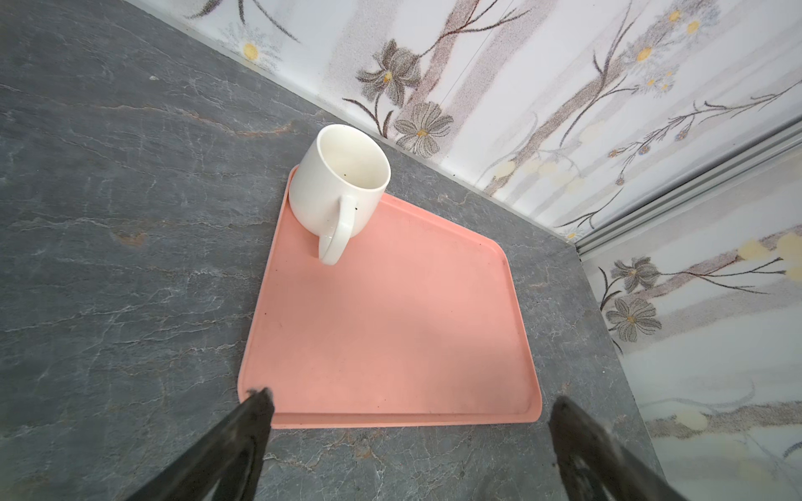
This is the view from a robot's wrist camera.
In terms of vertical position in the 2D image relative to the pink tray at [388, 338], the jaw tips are further down.
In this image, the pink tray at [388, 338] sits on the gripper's left.
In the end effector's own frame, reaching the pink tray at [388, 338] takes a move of 2 cm left, 14 cm down and 17 cm forward.
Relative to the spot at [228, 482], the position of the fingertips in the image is higher.
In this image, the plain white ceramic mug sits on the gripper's left.
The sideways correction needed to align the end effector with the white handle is 7 cm left.
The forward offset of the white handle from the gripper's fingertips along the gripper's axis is 18 cm.
